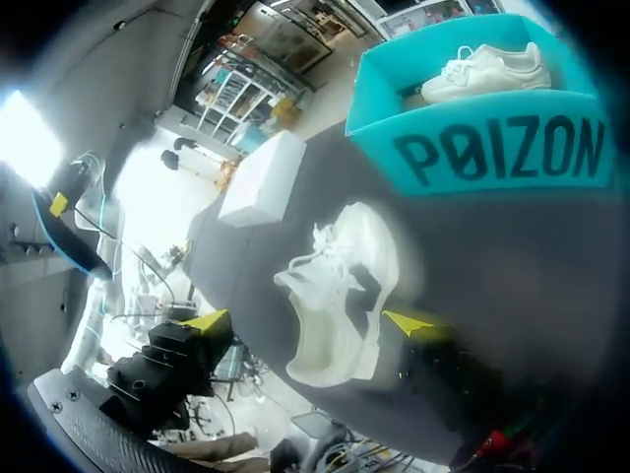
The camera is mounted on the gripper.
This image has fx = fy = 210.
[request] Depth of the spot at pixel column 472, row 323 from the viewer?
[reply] 179mm
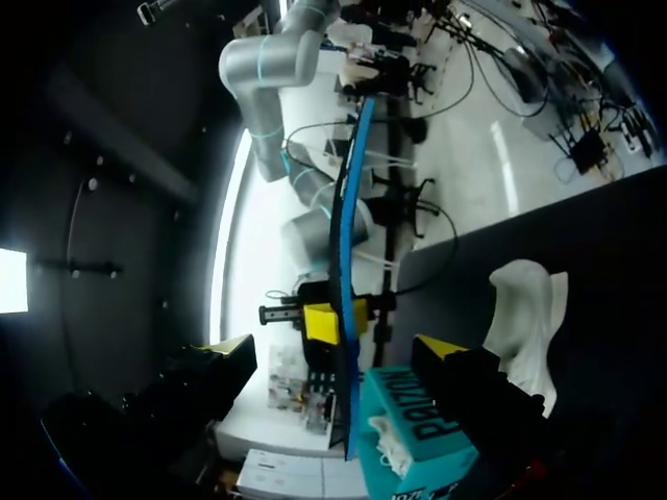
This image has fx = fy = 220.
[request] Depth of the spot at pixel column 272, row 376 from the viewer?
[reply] 2917mm
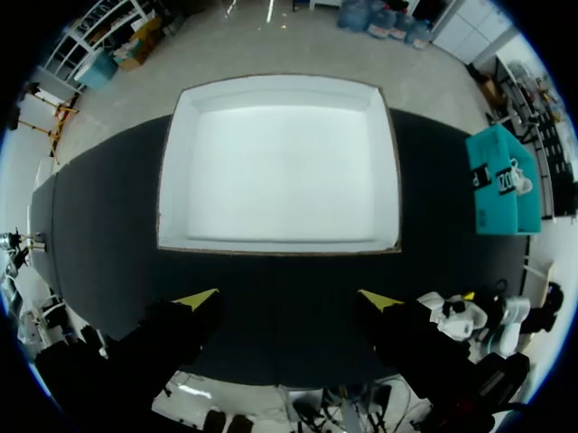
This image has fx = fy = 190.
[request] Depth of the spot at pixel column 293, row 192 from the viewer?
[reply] 349mm
